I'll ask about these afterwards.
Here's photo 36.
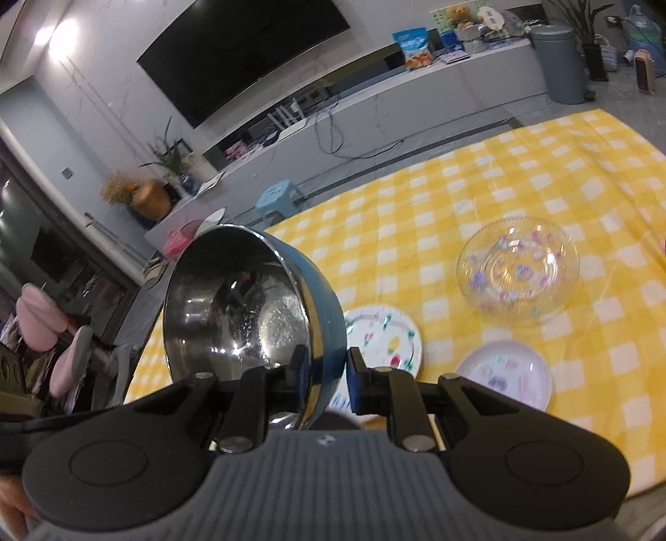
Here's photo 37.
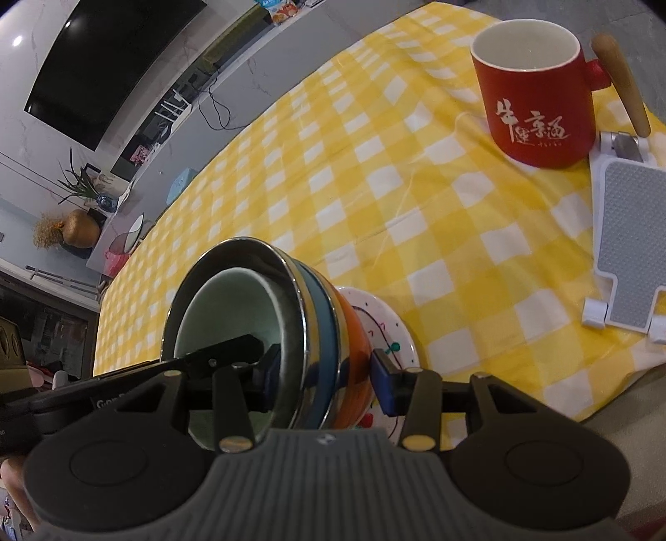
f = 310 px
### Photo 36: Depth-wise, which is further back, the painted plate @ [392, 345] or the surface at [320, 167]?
surface at [320, 167]

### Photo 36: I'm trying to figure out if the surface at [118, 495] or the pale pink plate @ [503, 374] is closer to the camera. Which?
surface at [118, 495]

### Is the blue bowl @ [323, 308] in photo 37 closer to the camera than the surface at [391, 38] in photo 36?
yes

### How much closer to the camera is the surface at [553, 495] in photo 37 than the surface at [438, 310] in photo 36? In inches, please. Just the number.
12.0

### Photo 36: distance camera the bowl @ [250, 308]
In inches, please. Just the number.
7.2

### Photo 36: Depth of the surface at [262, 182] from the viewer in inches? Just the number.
74.0

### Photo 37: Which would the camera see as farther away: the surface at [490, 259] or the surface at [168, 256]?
surface at [168, 256]

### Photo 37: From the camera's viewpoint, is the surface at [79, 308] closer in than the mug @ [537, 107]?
no

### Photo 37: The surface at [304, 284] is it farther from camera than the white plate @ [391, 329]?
no

